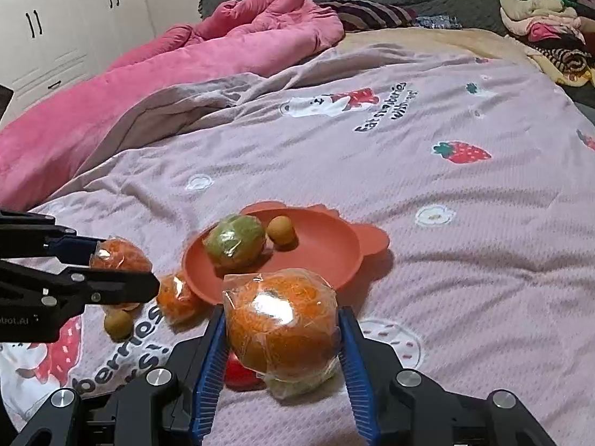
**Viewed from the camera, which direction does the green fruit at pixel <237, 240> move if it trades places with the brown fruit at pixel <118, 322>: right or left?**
left

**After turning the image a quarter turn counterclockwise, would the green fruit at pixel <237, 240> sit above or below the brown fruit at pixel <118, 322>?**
above

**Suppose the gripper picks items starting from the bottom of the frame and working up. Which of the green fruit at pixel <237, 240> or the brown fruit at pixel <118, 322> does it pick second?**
the green fruit

